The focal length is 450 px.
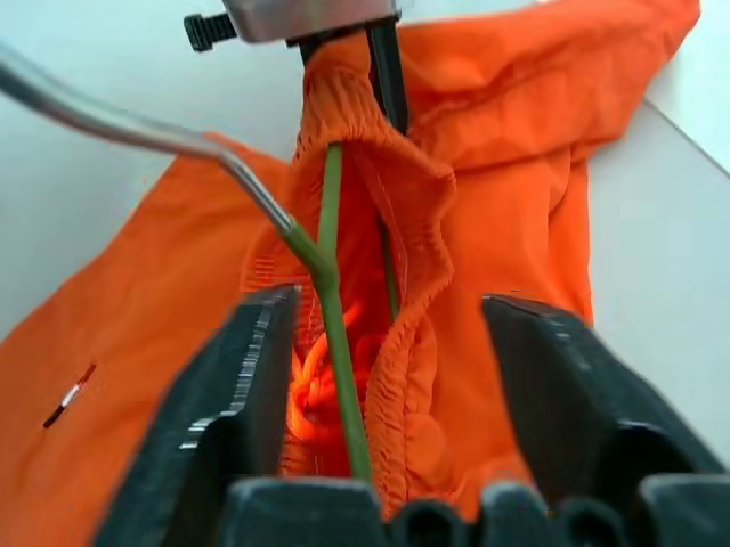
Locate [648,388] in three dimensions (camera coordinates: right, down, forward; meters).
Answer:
(0.042, 0.017, 0.065)

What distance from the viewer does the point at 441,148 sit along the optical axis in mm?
224

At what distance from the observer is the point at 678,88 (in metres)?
0.288

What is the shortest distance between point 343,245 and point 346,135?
0.047 m

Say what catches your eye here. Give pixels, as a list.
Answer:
- wire hanger [325, 285]

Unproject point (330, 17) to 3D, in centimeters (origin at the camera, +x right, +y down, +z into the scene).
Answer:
(-1.0, -8.8, 15.3)

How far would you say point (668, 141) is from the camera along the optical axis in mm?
274

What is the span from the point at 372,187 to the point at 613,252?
156mm

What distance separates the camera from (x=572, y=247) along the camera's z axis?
23.2cm

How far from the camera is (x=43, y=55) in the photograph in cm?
30.0

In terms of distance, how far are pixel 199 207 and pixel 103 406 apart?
0.109m

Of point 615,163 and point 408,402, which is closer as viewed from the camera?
point 408,402

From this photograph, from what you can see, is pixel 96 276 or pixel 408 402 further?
pixel 96 276

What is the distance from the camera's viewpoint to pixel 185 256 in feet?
0.766

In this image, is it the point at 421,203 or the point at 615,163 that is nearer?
the point at 421,203

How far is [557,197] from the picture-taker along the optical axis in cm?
23.7

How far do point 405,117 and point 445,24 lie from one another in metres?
0.072

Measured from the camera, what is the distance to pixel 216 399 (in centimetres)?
6.2
